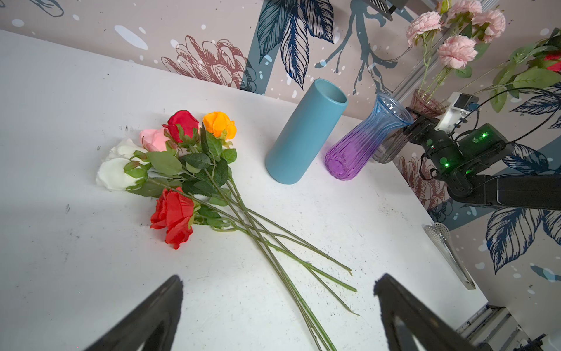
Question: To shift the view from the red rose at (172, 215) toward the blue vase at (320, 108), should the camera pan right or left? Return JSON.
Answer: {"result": "right"}

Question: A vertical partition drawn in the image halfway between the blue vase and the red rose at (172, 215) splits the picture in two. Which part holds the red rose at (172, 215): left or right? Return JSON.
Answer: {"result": "left"}

